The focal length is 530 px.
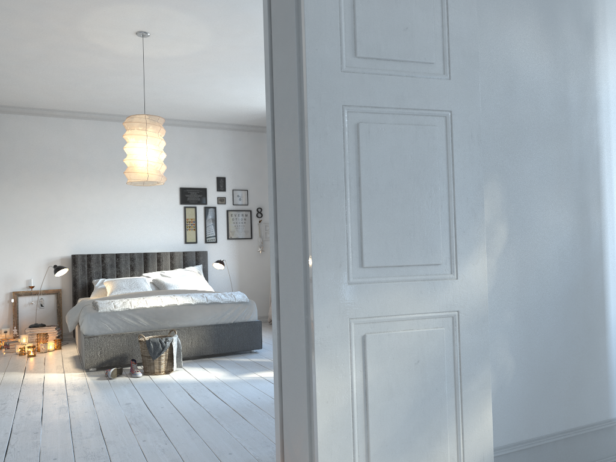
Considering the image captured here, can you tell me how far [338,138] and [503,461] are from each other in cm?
146

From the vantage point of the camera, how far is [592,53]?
2501 millimetres

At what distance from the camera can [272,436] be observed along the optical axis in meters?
2.90

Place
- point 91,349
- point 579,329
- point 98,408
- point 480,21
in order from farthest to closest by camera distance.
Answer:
point 91,349 → point 98,408 → point 579,329 → point 480,21

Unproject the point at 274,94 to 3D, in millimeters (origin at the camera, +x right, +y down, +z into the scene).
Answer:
(-129, -554, 2024)

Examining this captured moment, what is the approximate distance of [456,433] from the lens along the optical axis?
1896 mm

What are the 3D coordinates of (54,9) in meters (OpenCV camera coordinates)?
(-1.85, -1.69, 3.90)

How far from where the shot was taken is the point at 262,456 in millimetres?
2611

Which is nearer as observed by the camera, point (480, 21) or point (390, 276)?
point (390, 276)

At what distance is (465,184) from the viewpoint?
1.93 metres

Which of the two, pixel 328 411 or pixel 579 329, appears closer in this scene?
pixel 328 411

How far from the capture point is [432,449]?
1857 millimetres

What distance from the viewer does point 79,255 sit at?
650cm

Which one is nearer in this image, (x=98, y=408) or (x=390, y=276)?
(x=390, y=276)

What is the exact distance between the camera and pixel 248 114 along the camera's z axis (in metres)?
7.01

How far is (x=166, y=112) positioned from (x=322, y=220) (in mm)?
5554

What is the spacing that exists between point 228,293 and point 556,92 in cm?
380

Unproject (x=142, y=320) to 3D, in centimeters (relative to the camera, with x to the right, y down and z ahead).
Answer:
(-150, 73, 485)

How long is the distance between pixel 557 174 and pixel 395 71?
1.00m

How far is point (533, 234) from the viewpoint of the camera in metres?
2.30

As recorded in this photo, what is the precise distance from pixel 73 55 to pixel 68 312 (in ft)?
8.55

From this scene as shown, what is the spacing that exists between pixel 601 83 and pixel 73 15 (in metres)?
3.60

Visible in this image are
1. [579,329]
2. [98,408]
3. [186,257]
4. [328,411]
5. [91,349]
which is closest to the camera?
[328,411]
